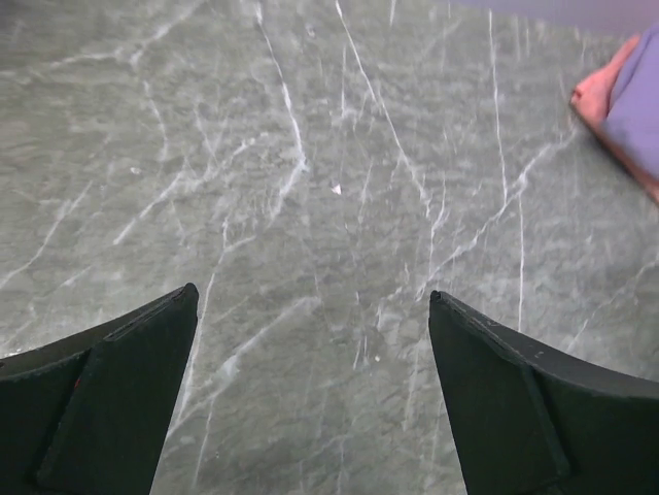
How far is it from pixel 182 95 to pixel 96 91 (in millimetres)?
72

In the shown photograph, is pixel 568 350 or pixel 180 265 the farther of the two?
pixel 568 350

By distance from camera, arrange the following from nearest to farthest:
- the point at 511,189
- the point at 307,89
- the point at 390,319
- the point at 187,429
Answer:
the point at 187,429 < the point at 390,319 < the point at 307,89 < the point at 511,189

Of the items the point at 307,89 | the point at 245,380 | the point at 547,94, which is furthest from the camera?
the point at 547,94

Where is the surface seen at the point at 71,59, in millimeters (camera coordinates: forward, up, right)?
(352, 168, -226)

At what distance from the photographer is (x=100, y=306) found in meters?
0.291

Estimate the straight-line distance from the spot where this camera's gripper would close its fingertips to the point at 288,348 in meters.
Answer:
0.184

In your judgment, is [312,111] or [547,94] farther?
[547,94]

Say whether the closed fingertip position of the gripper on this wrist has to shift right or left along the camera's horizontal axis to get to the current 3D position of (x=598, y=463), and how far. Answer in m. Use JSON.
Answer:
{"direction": "right", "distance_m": 0.046}

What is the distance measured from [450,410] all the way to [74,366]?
0.335 ft

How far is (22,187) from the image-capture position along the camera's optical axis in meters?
0.304

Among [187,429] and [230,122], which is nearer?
[187,429]

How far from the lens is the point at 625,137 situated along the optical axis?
1.550 feet

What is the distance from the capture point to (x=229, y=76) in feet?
1.291

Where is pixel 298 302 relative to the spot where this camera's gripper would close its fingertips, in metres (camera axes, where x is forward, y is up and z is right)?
(0.186, -0.026, -0.019)

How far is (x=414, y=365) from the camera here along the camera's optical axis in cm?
34.7

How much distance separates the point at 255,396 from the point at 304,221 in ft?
0.501

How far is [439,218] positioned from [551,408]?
1.164ft

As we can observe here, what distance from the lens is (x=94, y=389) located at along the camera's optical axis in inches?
3.37

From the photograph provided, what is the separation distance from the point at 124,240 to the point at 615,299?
49.9 centimetres

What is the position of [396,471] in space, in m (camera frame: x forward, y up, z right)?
(0.312, -0.173, 0.054)

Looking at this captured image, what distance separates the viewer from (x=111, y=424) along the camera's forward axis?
0.092 meters

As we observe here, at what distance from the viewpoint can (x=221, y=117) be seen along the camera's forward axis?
0.375 metres

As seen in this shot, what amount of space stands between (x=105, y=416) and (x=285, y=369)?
9.15 inches

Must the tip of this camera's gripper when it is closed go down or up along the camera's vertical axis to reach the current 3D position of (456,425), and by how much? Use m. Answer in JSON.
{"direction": "down", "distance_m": 0.034}

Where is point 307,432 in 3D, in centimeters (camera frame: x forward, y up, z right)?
(30.3, -13.7, -1.6)

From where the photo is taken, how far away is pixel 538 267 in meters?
0.425
